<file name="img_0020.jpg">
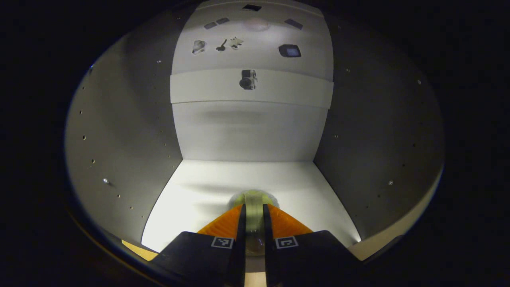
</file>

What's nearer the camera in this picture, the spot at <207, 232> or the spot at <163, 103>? The spot at <207, 232>
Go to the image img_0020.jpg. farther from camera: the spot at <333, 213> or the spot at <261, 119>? The spot at <261, 119>
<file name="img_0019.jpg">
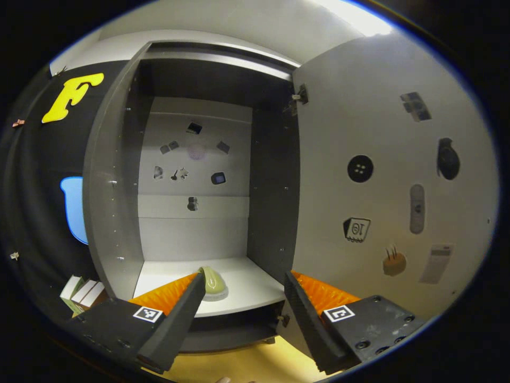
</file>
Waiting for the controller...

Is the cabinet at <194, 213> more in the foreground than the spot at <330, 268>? No
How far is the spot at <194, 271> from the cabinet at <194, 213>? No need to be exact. 20 cm
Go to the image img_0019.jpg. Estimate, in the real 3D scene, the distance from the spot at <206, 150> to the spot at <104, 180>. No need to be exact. 36 cm
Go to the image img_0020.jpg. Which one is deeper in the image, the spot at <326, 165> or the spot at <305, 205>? The spot at <326, 165>
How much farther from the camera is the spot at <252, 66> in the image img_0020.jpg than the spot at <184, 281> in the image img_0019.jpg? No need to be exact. 8 cm
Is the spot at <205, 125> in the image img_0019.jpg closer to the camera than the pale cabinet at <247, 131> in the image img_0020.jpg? No
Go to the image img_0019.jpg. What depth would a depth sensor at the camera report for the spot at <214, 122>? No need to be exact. 52 cm
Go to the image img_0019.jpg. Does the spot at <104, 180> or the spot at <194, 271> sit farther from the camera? The spot at <194, 271>
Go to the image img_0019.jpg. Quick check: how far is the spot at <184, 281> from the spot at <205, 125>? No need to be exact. 52 cm
